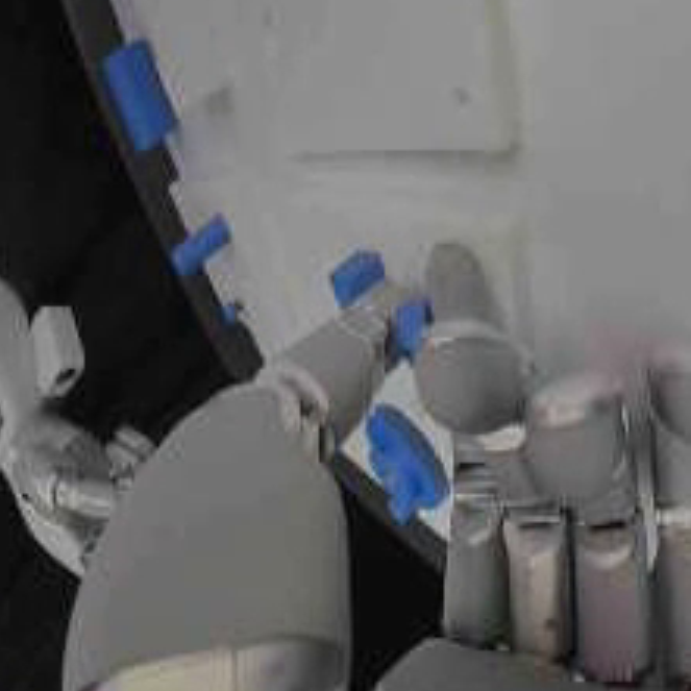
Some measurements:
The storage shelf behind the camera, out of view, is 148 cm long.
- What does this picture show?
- A grey robotic hand is reaching towards small blue pieces on a whitish surface.
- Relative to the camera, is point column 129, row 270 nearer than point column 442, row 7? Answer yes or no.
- No.
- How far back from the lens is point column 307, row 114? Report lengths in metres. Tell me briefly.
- It's about 0.15 metres away.
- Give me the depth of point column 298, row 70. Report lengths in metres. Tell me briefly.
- About 0.15 metres from the camera.
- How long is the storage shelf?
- The storage shelf is 148 cm long.
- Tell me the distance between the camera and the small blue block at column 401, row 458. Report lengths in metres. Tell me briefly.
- Its depth is about 0.22 metres.
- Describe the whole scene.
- A grey robotic hand with jointed fingers reaches over a pale surface with a dark edge. Several blue pieces are scattered on the surface, some of them close to the fingers. Part of another pale mechanical device shows at the left against a black background.
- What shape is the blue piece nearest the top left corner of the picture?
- Roughly rectangular
